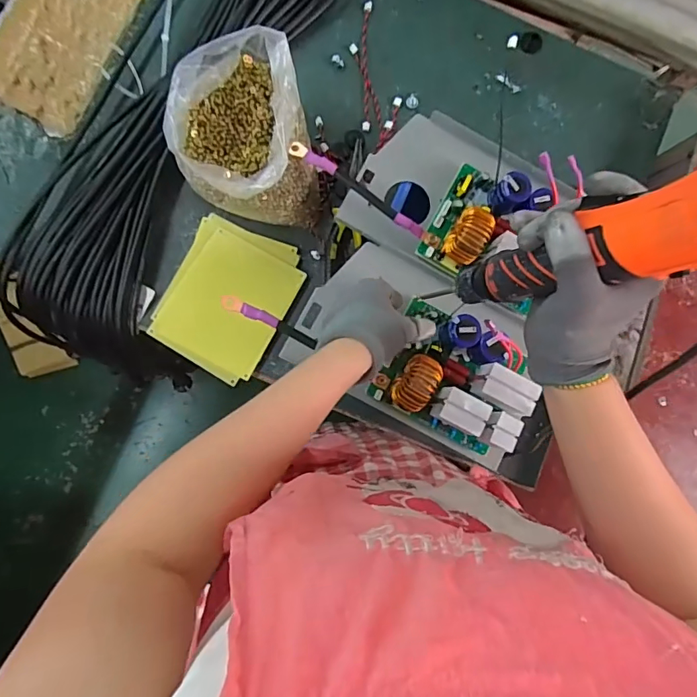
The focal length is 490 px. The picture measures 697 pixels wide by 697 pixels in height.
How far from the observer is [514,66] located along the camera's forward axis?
2.233ft

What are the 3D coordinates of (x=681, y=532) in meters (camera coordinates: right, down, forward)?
(0.224, 0.124, 0.329)

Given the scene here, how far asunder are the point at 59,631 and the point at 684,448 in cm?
66.3

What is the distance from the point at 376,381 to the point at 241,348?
0.181 metres

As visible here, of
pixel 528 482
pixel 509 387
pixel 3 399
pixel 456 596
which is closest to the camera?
pixel 456 596

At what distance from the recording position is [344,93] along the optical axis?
65.4cm

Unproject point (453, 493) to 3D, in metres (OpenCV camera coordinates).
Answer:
(0.073, 0.101, 0.341)

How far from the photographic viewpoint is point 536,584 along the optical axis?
0.714 feet

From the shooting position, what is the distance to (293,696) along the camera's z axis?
0.165m

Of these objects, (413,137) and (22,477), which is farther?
(22,477)

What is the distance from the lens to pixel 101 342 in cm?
62.9

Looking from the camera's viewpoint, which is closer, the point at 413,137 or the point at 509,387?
the point at 509,387

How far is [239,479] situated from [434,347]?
26.6 cm

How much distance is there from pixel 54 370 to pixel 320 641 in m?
1.328

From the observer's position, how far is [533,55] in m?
0.681

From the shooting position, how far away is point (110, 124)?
2.029ft

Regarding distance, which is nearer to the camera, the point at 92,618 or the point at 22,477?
the point at 92,618

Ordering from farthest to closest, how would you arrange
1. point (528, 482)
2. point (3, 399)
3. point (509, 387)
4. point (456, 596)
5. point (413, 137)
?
1. point (3, 399)
2. point (528, 482)
3. point (413, 137)
4. point (509, 387)
5. point (456, 596)

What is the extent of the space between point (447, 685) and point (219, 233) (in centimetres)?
54.9

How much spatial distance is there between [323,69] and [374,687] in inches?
27.01

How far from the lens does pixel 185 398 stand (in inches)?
52.23

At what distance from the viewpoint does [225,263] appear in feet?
2.000

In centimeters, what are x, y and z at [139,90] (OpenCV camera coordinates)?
(-26.7, -33.0, 62.6)
